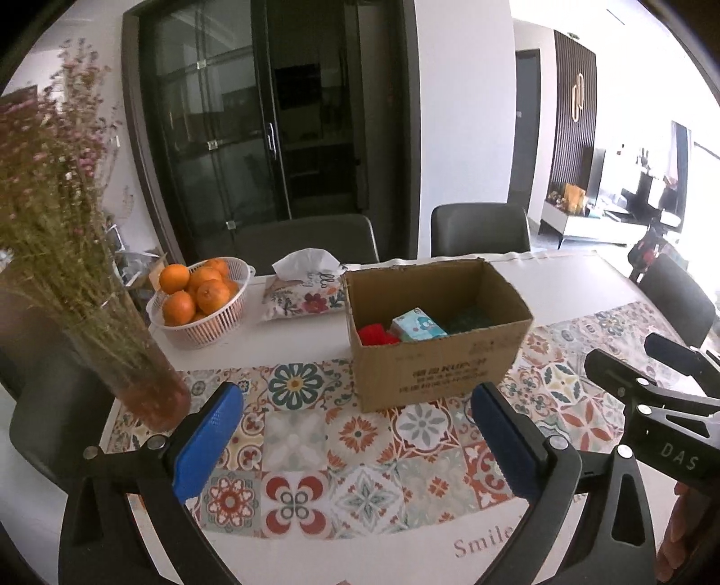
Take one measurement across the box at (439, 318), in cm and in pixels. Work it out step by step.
True size ≈ 20.2 cm
Endpoints: (432, 262), (449, 396)
Apparent size = sqrt((449 - 432)^2 + (396 - 262)^2) = 135 px
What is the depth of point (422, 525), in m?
0.252
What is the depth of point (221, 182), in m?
1.327
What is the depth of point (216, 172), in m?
1.285
